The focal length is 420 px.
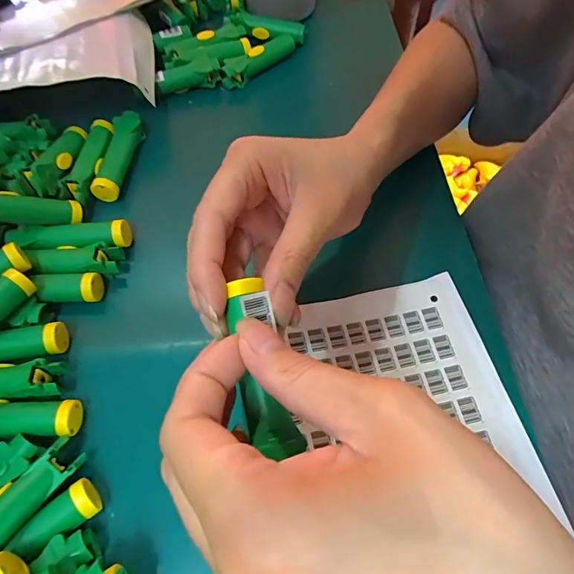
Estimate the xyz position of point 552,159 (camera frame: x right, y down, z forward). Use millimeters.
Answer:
(137, -66, 214)

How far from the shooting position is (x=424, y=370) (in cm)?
25.8

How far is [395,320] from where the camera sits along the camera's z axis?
0.272 m

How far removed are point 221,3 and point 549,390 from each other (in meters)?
0.457

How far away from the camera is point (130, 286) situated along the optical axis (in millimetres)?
294

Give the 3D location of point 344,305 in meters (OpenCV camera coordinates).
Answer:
(0.038, 0.012, 0.274)

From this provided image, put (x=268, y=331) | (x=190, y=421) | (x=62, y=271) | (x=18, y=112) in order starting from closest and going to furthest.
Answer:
1. (x=190, y=421)
2. (x=268, y=331)
3. (x=62, y=271)
4. (x=18, y=112)

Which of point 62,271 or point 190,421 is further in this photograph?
point 62,271

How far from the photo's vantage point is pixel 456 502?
0.095 metres

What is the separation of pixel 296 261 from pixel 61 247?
188mm

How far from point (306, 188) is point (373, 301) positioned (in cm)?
10.8

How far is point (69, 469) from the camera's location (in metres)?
0.216

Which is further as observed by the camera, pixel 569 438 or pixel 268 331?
pixel 569 438

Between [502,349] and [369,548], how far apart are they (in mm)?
240

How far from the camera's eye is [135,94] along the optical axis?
328mm

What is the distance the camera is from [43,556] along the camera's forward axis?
199 millimetres

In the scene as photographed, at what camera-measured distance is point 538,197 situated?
0.235 meters

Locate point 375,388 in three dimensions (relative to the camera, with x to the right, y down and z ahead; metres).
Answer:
(0.025, 0.029, 0.118)

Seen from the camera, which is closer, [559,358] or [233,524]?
[233,524]

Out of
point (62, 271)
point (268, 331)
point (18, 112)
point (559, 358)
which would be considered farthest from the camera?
point (18, 112)

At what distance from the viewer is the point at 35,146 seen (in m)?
0.322
